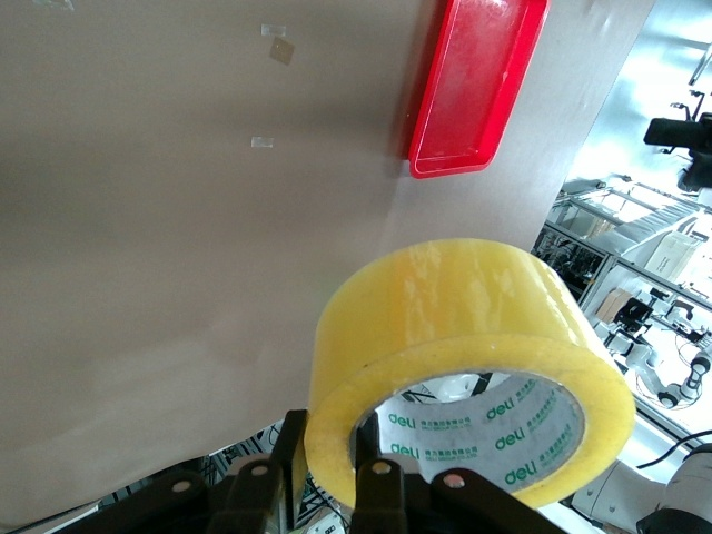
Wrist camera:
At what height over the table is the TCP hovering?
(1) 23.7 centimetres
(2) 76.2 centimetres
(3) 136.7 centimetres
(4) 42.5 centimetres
(4)
